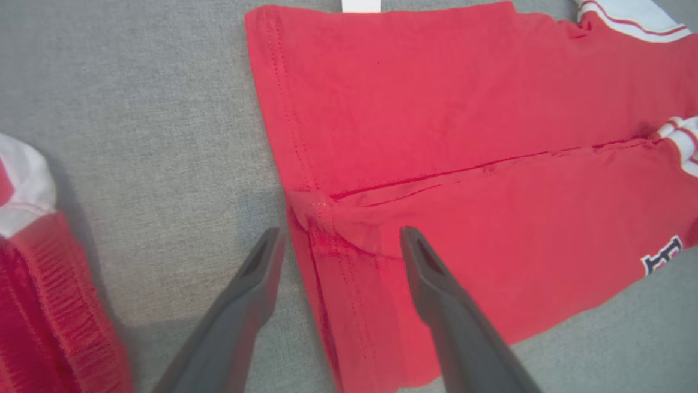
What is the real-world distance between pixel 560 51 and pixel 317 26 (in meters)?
0.181

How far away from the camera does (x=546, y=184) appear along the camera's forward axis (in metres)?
0.183

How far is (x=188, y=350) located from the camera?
6.2 centimetres

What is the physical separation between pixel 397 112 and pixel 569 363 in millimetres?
203

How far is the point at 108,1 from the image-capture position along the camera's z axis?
14.3cm

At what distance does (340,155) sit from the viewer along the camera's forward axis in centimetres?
16.2

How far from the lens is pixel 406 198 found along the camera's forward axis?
0.152 metres

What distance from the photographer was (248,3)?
0.163 m

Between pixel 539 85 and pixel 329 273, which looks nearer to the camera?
pixel 329 273

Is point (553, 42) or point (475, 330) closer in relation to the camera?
point (475, 330)

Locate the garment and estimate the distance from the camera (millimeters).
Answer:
(475,135), 185 millimeters

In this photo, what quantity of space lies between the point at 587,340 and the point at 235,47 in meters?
0.292

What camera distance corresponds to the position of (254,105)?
15.4cm

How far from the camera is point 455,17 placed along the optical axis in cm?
18.9

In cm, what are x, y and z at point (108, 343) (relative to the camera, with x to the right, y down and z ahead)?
(-9.6, 5.9, 11.5)

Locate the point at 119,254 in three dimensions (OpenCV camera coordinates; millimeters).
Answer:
(-101, 26, 129)

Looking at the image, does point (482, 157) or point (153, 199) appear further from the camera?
point (482, 157)

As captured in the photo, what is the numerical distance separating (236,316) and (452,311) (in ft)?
0.168
